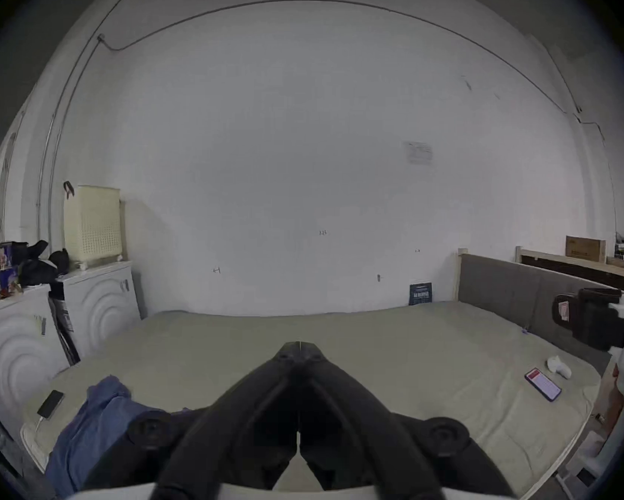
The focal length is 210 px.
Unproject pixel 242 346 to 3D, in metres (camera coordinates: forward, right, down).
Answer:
(0.806, -0.292, 0.409)

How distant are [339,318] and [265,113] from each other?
1295 millimetres

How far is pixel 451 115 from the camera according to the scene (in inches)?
45.84

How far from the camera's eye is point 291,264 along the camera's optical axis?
3.969 ft

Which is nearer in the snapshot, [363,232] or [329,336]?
[329,336]

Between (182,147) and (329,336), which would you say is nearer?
(329,336)

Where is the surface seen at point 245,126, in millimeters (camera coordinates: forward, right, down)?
(1121, -403, -765)

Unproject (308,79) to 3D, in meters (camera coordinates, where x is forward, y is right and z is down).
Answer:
(1.107, -0.007, -1.128)

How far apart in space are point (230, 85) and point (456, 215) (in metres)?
1.77

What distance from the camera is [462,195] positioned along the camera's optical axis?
1233 mm

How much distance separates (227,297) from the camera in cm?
120.4

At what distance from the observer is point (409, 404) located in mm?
449

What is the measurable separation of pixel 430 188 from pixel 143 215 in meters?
1.93

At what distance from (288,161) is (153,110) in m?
1.17

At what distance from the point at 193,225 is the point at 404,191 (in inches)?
51.76

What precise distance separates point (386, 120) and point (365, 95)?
22.5cm

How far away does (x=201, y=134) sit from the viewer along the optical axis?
110.5cm

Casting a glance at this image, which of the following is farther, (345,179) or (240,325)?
(345,179)

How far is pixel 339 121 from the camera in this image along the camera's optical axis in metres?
1.15

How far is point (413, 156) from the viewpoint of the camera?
1.19 metres

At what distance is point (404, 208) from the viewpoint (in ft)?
4.00
